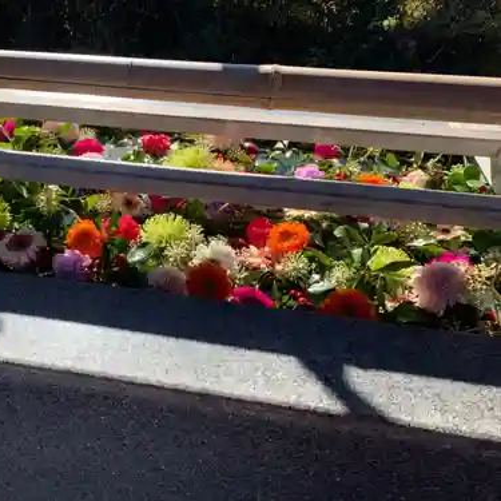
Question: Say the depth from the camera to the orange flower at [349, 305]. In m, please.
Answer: 2.00 metres

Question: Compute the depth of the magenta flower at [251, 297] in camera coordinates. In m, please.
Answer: 2.04 metres

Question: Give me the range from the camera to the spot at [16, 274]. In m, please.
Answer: 2.10 metres

